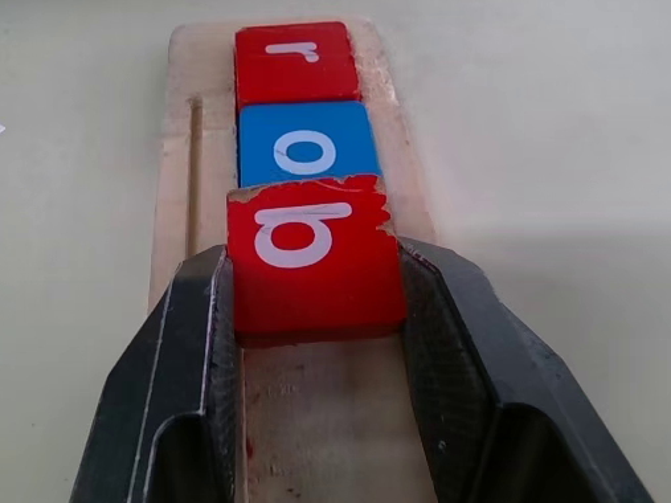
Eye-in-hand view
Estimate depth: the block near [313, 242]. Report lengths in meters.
approximately 0.095 m
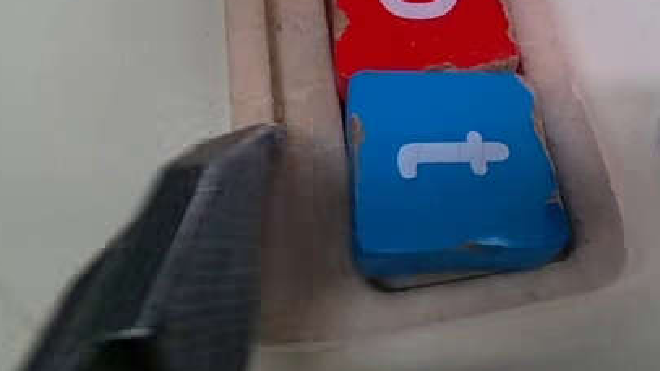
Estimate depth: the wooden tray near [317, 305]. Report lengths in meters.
approximately 0.094 m
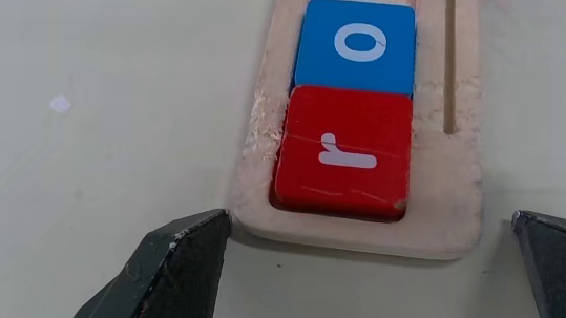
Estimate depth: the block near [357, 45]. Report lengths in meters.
approximately 0.110 m
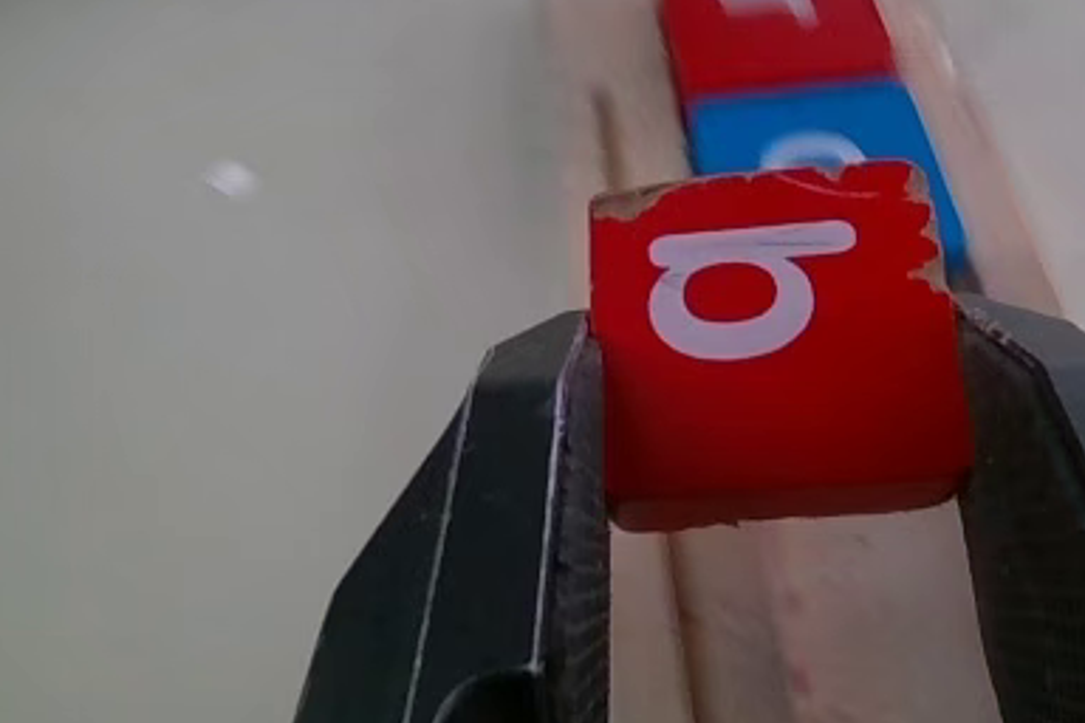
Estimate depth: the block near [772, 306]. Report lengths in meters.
approximately 0.094 m
